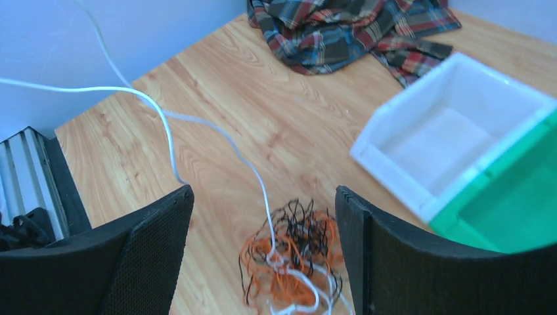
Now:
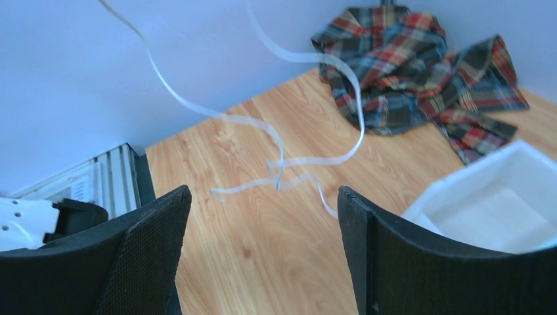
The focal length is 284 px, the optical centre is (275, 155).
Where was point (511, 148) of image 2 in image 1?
[449, 62]
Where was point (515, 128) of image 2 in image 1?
[451, 47]
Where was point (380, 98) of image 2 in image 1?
[315, 34]
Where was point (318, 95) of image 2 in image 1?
[250, 41]
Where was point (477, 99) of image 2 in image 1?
[412, 23]
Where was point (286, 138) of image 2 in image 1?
[219, 92]
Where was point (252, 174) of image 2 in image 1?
[186, 137]
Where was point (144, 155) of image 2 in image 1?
[54, 138]
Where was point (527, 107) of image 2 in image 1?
[459, 26]
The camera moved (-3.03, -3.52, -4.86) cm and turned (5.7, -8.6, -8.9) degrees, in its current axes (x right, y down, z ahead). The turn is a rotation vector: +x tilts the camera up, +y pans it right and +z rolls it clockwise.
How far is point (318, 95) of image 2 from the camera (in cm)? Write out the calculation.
In image 1: (250, 41)
Lens distortion: small
Without the rotation = (250, 41) rotated by (-5.7, 8.6, 8.9) degrees = (308, 73)
Parallax in y = 73 - 95 = -22 px
Pixels from centre = 73 - 155 = -82 px
Depth = (focal length * move down - pixels from centre * move ahead) / parallax = (284 * (-3.52) - (-82) * (-4.86)) / (-22) = (-999.68 - 398.52) / (-22) = -1398.2 / (-22) = 63.6 cm
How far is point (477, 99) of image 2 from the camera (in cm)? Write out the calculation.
In image 1: (412, 23)
Lens distortion: small
Without the rotation = (412, 23) rotated by (-5.7, 8.6, 8.9) degrees = (481, 72)
Parallax in y = 72 - 99 = -27 px
Pixels from centre = 72 - 155 = -83 px
Depth = (focal length * move down - pixels from centre * move ahead) / parallax = (284 * (-3.52) - (-83) * (-4.86)) / (-27) = (-999.68 - 403.38) / (-27) = -1403.06 / (-27) = 52.0 cm
